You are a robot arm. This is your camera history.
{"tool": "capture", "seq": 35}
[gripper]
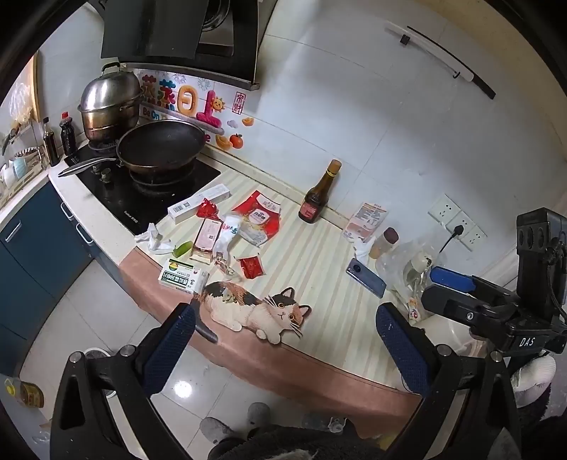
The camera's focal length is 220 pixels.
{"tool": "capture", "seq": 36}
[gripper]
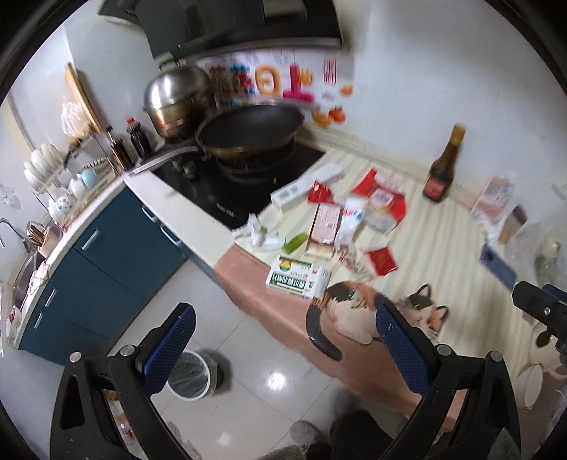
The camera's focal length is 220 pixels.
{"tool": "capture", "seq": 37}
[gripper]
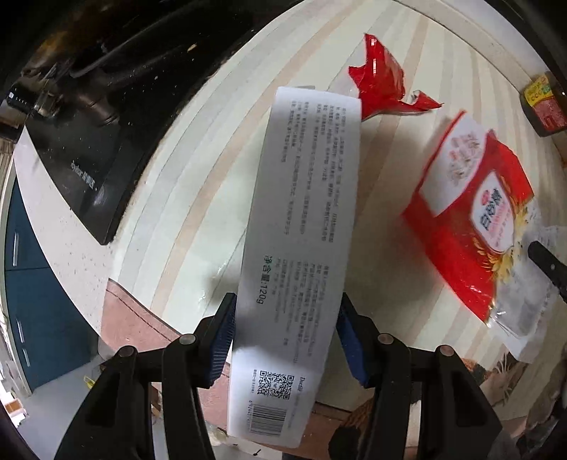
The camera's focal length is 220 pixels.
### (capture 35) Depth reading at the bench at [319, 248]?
It's about 70.0 cm away.

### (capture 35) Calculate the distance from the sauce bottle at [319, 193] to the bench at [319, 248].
Estimated: 17.8 cm.

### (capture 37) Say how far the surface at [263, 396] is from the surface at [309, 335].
That's roughly 4.4 cm.

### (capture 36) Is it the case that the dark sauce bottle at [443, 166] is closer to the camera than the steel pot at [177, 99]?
Yes.

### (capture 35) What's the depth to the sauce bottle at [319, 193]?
It's about 67.8 cm away.

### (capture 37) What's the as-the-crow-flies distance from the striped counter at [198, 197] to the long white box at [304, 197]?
They're about 7.9 cm apart.

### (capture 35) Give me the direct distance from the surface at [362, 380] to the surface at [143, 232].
Straight line: 73.0 cm.

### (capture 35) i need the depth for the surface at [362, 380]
The depth is 46.4 cm.

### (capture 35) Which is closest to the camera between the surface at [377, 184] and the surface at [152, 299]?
The surface at [152, 299].

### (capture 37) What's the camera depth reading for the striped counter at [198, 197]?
13.6 cm, roughly.

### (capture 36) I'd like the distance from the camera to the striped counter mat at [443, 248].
Depth: 43.3 cm.

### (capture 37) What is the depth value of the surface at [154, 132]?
Its depth is about 13.8 cm.

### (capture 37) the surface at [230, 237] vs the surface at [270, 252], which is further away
My answer is the surface at [230, 237].

